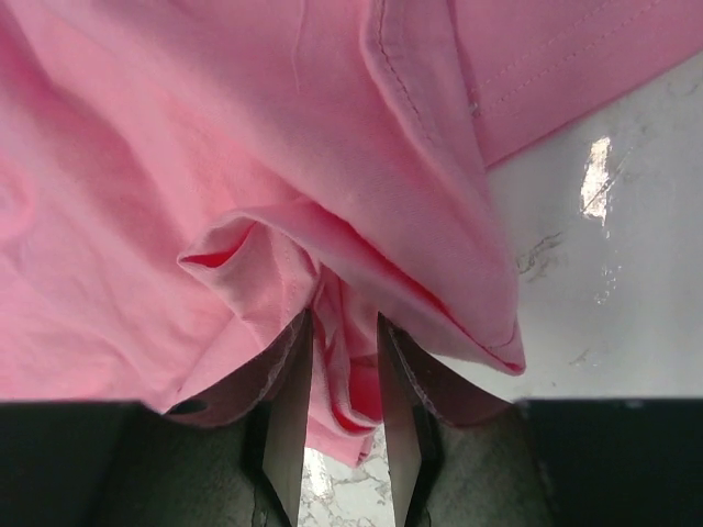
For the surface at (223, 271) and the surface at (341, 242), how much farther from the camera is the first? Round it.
3 cm farther.
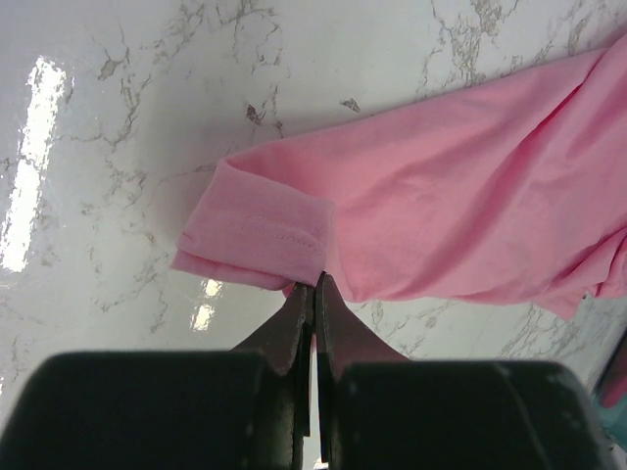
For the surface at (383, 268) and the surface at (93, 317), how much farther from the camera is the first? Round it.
6 cm farther.
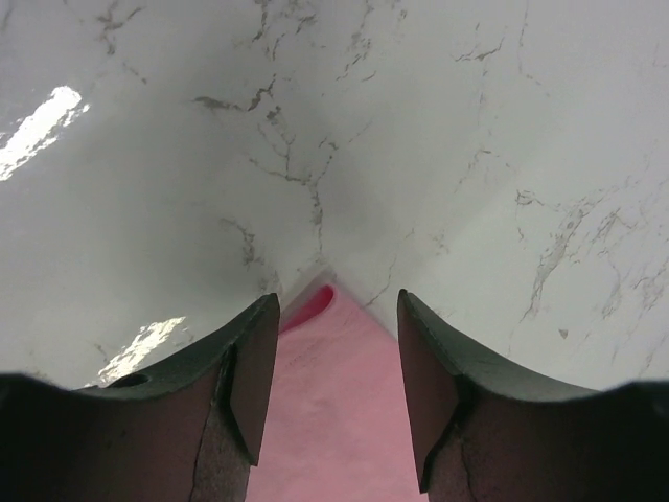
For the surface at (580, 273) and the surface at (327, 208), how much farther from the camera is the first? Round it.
9 cm farther.
